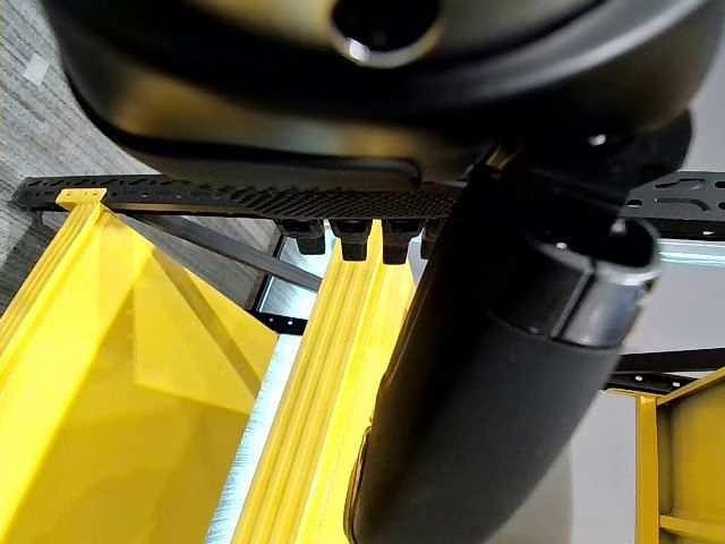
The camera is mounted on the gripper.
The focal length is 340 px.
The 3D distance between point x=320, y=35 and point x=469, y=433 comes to 6.4 centimeters.
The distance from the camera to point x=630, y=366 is 50.0 centimeters.
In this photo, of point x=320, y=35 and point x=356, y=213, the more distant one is point x=356, y=213.
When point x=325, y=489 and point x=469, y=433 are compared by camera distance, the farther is point x=325, y=489.
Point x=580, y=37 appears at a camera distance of 3.9 centimeters.
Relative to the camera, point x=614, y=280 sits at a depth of 4.7 centimeters.
